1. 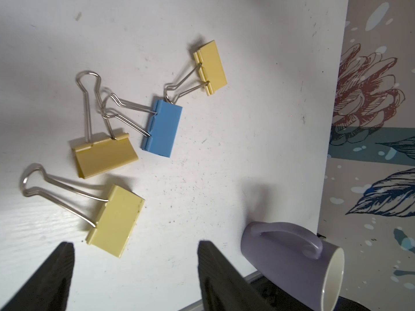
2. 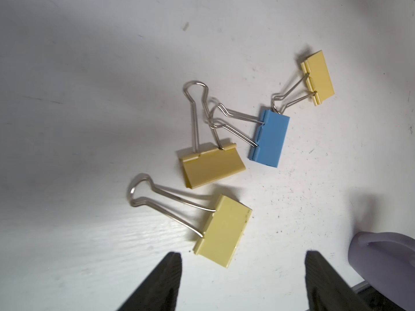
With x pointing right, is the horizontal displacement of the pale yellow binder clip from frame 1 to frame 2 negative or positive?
positive

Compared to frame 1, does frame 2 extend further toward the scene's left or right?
left

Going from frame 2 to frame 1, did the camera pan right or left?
right

